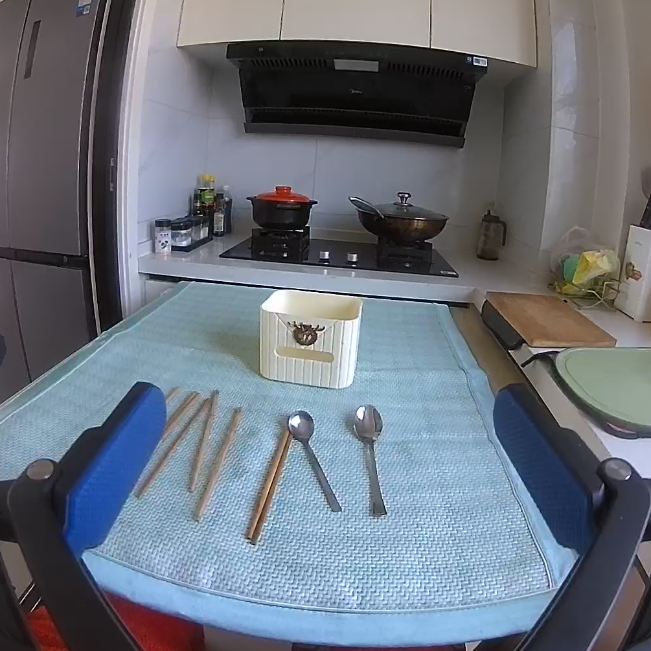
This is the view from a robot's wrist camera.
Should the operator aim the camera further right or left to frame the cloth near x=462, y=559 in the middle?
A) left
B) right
B) right
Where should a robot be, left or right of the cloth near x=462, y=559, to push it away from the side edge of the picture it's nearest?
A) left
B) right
B) right
